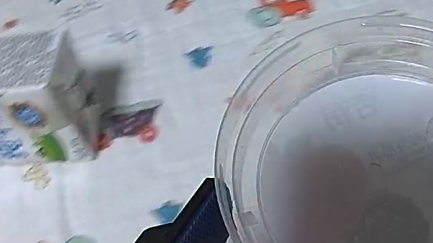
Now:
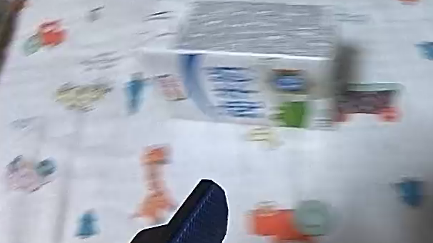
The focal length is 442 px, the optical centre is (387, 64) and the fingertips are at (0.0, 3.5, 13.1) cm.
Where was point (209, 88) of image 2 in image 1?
out of view
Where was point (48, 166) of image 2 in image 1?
out of view
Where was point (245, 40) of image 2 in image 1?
out of view
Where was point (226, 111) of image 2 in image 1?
out of view
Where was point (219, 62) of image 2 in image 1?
out of view
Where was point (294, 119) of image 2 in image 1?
[55, 153]
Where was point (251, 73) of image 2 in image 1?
out of view
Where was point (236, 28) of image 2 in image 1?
out of view
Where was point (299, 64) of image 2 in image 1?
[25, 96]
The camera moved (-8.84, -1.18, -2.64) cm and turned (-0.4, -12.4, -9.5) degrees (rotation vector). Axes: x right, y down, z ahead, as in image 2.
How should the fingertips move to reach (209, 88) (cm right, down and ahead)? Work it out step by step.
Same point in image 1: out of view, so can't triangulate
Depth by eye ≈ 22.8 cm
Right of the camera ≈ -9.8 cm
Down from the camera ≈ 1.3 cm
From the fingertips = (right, down, depth) - fingertips = (-9.8, 1.3, 22.8) - (0.0, 3.5, 13.1) = (-9.8, -2.2, 9.7) cm
If I closed now, would that point be between the fingertips? no
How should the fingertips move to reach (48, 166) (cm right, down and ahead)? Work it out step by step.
Same point in image 1: out of view, so can't triangulate
Depth by eye ≈ 22.0 cm
Right of the camera ≈ -22.2 cm
Down from the camera ≈ 6.7 cm
From the fingertips = (right, down, depth) - fingertips = (-22.2, 6.7, 22.0) - (0.0, 3.5, 13.1) = (-22.2, 3.2, 8.9) cm
If I closed now, would that point be between the fingertips? no
